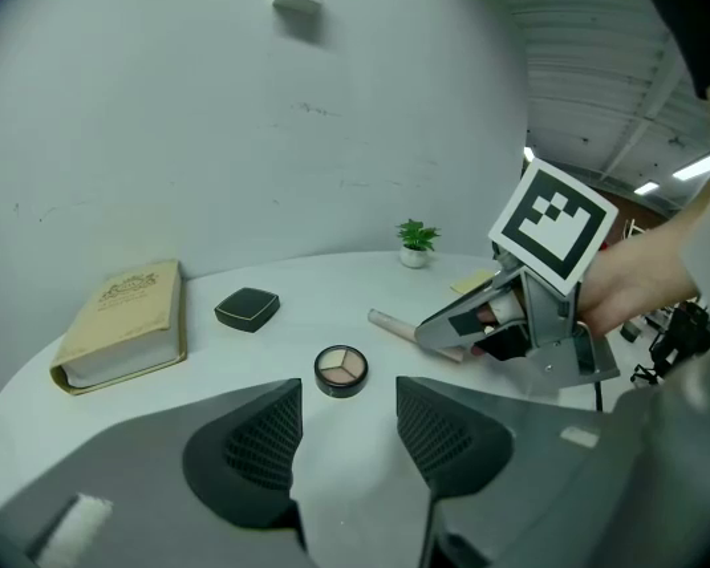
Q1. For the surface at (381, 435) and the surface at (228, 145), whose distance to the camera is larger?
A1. the surface at (228, 145)

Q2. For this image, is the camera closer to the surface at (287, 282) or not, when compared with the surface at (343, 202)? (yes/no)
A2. yes

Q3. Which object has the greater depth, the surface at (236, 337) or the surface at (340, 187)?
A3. the surface at (340, 187)

